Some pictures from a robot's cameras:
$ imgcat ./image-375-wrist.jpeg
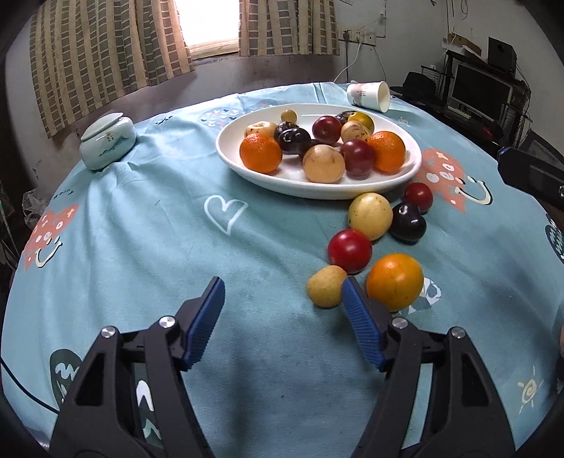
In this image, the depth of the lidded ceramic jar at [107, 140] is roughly 0.285 metres.
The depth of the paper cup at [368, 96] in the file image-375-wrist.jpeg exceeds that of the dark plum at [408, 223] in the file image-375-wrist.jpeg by 0.219 metres.
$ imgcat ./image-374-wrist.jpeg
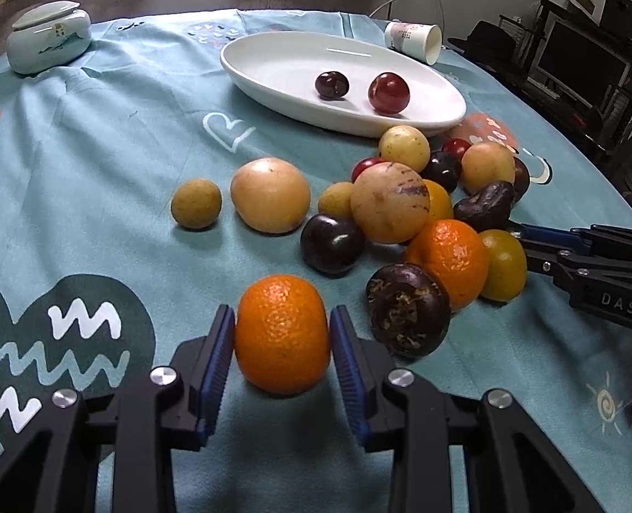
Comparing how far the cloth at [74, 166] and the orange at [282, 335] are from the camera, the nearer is the orange.
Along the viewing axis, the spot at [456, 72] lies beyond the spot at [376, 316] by 0.314 metres.
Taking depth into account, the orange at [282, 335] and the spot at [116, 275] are 0.099 metres apart.
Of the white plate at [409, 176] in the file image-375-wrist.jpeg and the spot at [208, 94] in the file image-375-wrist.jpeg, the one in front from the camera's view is the white plate at [409, 176] in the file image-375-wrist.jpeg.
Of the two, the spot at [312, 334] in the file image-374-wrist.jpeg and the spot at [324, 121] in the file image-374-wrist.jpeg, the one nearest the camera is the spot at [312, 334] in the file image-374-wrist.jpeg.
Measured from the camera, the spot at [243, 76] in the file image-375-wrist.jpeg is 0.846 metres away.
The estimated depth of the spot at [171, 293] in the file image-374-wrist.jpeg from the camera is 0.149 metres.
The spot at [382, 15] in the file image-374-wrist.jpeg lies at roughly 0.984 metres from the camera.
